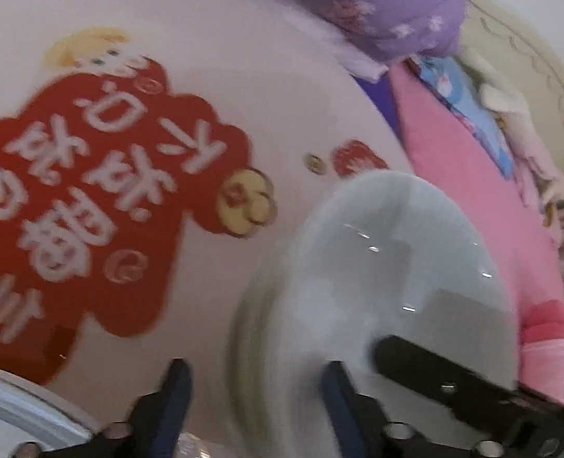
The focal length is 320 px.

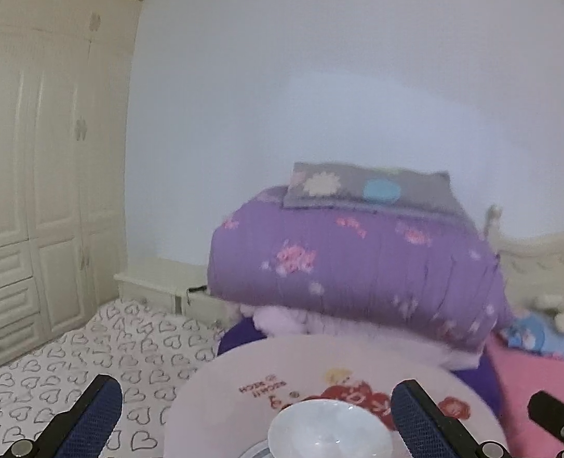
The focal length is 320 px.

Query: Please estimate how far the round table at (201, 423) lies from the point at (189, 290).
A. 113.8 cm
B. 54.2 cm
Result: A. 113.8 cm
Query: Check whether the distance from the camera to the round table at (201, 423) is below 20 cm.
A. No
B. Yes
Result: A. No
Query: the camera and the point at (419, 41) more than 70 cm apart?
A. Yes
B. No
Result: A. Yes
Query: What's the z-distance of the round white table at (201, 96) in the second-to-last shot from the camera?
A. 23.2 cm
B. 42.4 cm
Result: A. 23.2 cm
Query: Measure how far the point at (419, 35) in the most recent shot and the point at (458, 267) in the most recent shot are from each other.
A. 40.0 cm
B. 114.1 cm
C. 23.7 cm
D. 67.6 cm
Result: B. 114.1 cm
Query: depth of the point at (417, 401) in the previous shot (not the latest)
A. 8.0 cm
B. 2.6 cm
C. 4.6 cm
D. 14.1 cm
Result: D. 14.1 cm
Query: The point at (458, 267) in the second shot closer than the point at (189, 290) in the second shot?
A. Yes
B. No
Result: A. Yes
